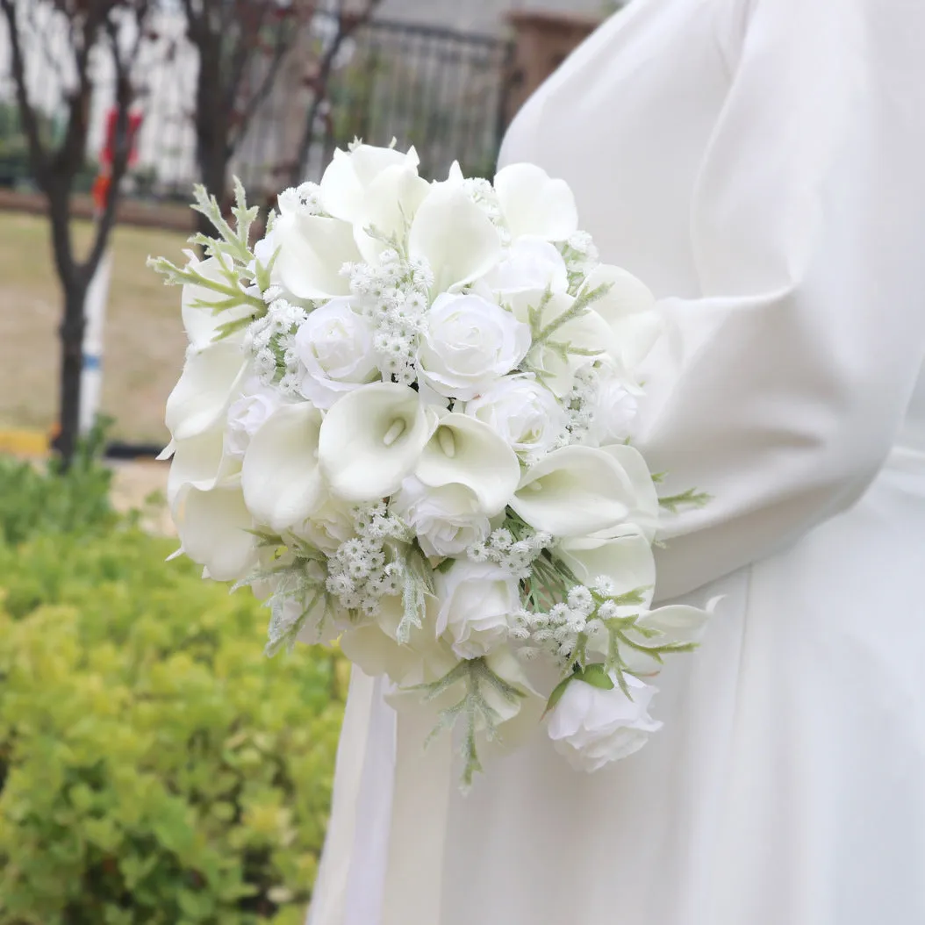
Not the length, the width: how wide is the white calla lily located at (575,493)?
Options: 61 millimeters | 30 millimeters
=> 61 millimeters
Find the true width of the bridal bouquet.
Options: 263 millimeters | 67 millimeters | 133 millimeters
=> 263 millimeters
Work out how long the white rose located at (600,722) is.
Options: 60 millimeters | 126 millimeters
=> 60 millimeters
Could you estimate how far the white calla lily located at (575,493) is from the camera?
Options: 981 millimeters | 624 millimeters
=> 981 millimeters
